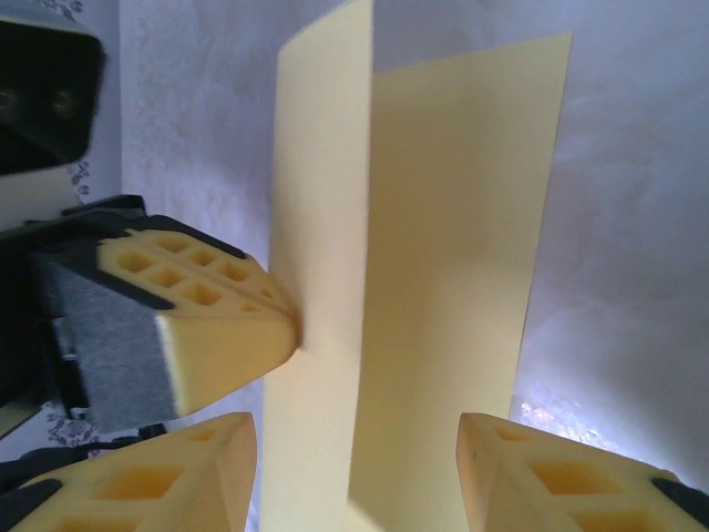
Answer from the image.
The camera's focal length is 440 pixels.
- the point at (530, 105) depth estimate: 11.1 centimetres
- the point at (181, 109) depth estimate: 35.5 centimetres
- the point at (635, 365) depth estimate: 9.5 centimetres
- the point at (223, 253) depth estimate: 15.3 centimetres
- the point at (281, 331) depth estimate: 13.4 centimetres
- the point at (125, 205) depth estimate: 18.3 centimetres
